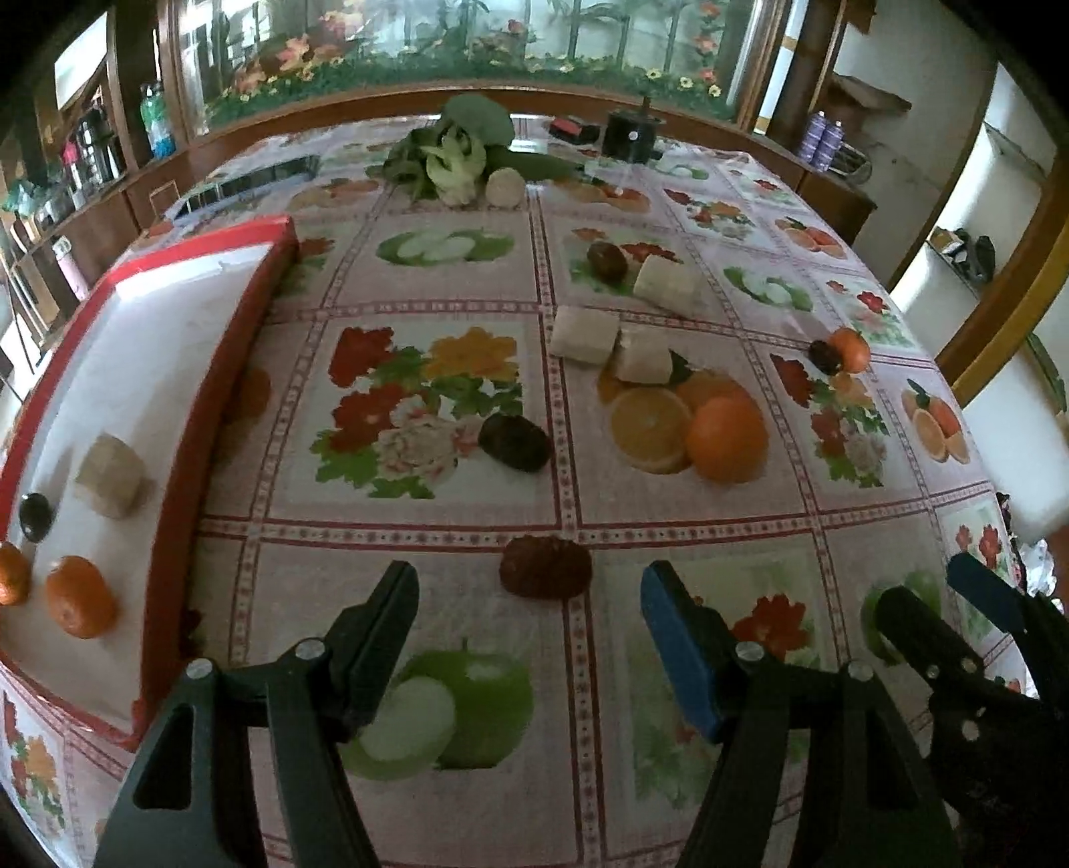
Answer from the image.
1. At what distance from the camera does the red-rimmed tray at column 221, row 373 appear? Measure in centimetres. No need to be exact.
about 14 centimetres
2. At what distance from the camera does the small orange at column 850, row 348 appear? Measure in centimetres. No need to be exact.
about 20 centimetres
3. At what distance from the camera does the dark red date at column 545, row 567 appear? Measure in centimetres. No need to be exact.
about 13 centimetres
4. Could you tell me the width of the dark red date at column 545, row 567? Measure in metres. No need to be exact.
about 0.03 metres
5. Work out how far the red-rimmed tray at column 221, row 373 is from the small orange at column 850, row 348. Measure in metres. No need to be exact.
about 0.35 metres
